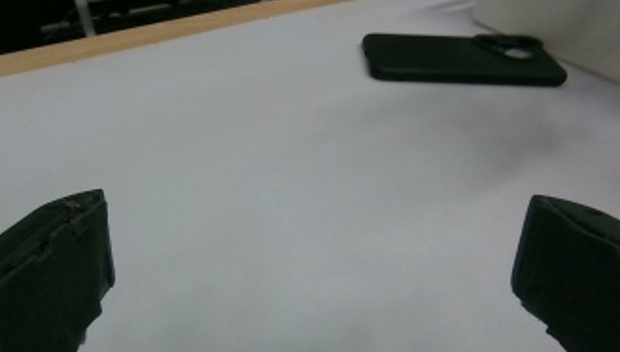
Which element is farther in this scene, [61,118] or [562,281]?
[61,118]

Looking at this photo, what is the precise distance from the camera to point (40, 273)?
0.201 ft

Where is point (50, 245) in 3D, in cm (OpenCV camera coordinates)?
(-4.4, 1.2, 6.4)

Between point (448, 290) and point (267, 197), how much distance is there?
0.353ft

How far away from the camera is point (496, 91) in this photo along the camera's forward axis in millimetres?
351

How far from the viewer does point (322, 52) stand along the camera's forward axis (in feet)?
1.27

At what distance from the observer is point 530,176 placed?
271 millimetres

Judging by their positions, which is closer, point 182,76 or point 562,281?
point 562,281

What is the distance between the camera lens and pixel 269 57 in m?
0.37

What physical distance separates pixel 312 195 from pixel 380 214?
0.132ft

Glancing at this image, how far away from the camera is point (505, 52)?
38.7cm

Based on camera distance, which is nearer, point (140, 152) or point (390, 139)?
point (140, 152)

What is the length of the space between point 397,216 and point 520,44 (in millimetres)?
256

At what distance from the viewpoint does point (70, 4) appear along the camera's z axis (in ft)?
5.28

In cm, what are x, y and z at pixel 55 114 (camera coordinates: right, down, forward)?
(-18.7, -4.5, 28.7)

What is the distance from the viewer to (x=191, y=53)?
37.1 centimetres

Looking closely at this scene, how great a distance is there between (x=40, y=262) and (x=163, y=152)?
0.21m
